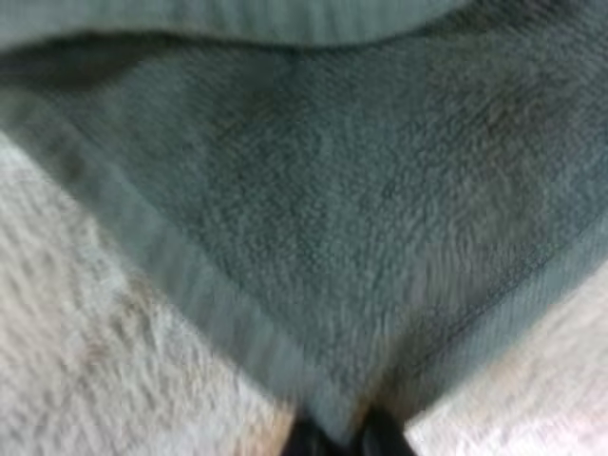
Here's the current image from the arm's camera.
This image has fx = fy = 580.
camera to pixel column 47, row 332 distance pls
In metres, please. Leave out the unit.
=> 0.171
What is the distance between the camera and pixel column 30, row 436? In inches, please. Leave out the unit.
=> 7.0
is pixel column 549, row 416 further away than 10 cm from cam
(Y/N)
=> Y
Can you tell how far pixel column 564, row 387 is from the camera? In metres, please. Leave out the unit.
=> 0.184
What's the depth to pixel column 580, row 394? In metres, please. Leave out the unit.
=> 0.185
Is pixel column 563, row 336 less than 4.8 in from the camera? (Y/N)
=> N
